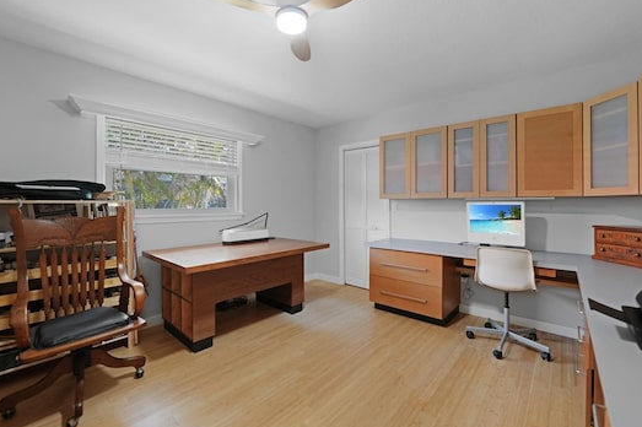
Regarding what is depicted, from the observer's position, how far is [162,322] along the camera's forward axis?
2891mm

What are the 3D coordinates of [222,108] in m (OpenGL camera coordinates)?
(-1.13, 1.23, -3.32)

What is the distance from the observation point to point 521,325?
8.85 feet

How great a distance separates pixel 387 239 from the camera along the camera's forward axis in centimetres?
353

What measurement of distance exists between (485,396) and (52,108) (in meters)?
3.75

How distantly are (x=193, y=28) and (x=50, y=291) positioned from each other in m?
1.96

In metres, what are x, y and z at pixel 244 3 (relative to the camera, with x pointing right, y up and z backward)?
(-0.40, 1.11, -1.49)

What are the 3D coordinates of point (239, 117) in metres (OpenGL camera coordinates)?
(-0.98, 1.19, -3.50)

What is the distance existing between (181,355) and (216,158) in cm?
205

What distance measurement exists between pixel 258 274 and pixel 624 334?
8.12 feet

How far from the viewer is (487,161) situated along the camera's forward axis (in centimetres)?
261

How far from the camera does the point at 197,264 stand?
213 centimetres

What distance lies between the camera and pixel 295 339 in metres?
2.54

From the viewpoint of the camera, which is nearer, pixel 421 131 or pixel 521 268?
pixel 521 268

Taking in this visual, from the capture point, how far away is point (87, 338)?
65.3 inches

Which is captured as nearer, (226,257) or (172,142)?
(226,257)

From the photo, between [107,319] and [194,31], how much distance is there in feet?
6.49

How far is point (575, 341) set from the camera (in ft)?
7.82

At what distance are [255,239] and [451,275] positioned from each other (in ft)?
6.95

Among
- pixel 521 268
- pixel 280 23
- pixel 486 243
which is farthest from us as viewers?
pixel 486 243

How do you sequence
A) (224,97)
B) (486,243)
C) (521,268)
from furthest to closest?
(224,97), (486,243), (521,268)

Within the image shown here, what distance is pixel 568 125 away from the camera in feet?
7.21

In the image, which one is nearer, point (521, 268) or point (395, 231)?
point (521, 268)
